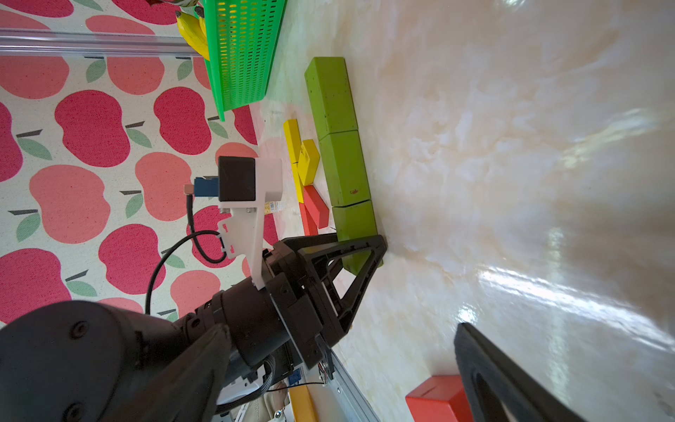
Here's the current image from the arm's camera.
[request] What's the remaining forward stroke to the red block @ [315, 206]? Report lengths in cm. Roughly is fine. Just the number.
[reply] 23
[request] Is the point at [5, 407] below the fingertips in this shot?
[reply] yes
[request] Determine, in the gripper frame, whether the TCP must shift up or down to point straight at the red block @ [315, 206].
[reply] down
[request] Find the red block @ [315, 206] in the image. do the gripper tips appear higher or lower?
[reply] lower
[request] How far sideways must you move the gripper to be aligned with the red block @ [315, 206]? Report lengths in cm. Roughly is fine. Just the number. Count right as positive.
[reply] -3
